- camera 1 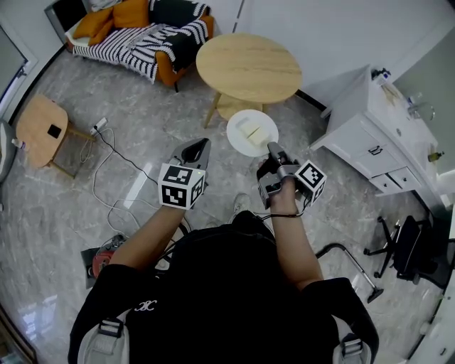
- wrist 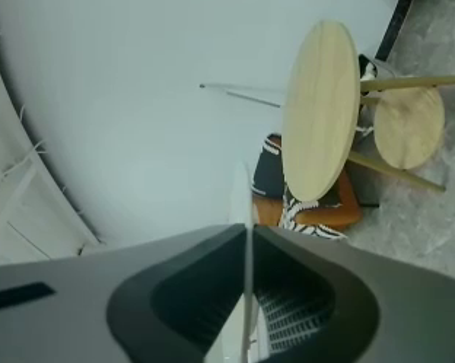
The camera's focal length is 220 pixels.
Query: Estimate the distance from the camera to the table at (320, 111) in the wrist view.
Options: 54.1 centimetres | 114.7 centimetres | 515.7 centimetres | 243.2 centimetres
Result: 54.1 centimetres
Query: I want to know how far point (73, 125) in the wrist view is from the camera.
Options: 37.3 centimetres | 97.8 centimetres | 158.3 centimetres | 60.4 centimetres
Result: 158.3 centimetres
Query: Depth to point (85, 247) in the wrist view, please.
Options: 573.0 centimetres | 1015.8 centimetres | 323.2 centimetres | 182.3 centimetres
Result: 323.2 centimetres
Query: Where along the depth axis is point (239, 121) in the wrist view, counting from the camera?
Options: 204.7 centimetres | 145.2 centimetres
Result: 145.2 centimetres
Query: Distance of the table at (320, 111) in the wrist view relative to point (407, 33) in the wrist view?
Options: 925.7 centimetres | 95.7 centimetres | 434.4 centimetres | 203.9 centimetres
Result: 95.7 centimetres
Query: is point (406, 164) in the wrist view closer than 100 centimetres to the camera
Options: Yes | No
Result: Yes
